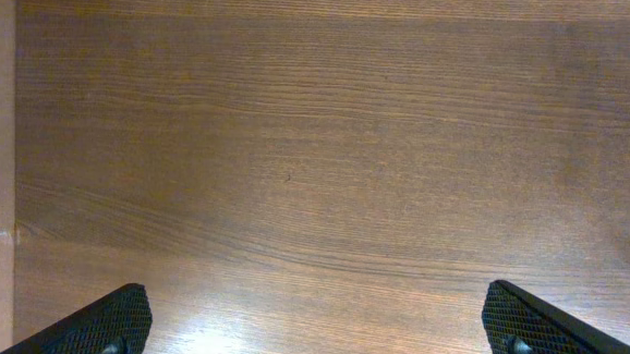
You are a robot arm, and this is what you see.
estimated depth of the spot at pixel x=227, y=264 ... 40.5 cm
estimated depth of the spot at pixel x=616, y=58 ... 32.7 cm
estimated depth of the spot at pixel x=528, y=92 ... 34.1 cm
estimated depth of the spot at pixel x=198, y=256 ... 41.1 cm
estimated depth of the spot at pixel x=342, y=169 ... 37.7 cm
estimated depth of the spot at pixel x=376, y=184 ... 37.2 cm
